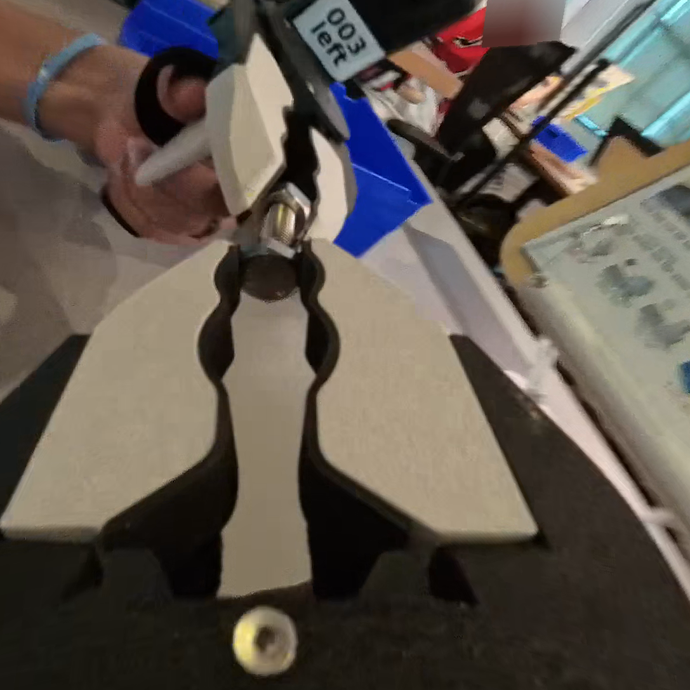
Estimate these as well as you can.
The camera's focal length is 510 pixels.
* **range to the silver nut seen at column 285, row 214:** 0.140 m
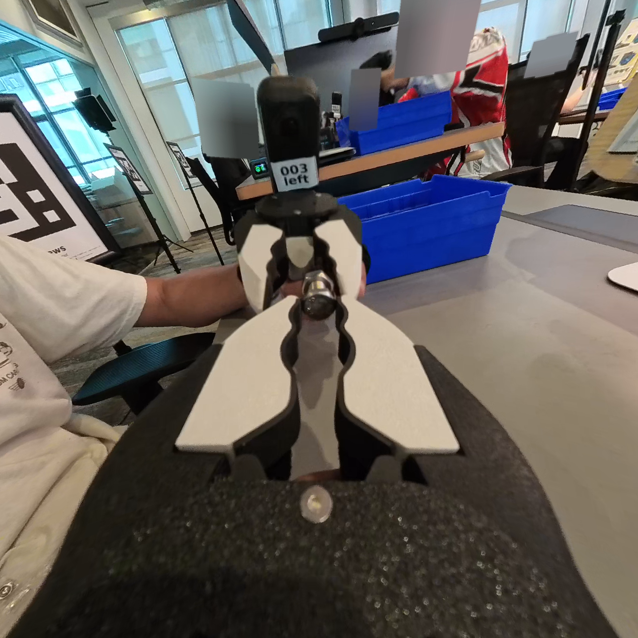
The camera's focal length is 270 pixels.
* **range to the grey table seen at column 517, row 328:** 0.282 m
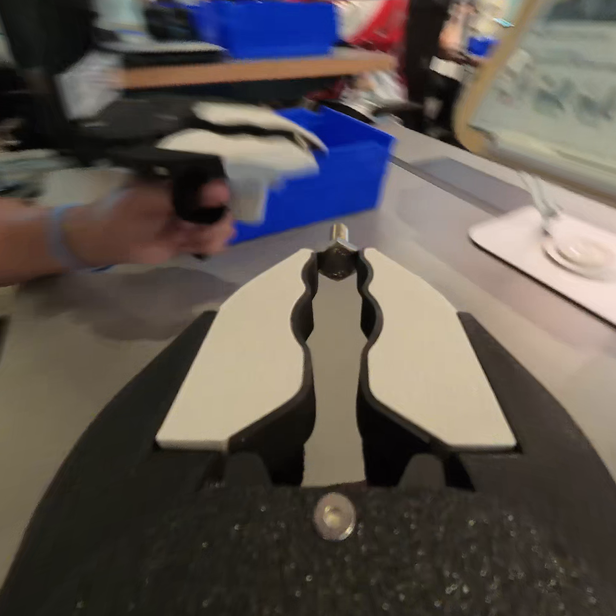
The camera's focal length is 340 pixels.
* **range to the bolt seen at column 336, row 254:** 0.134 m
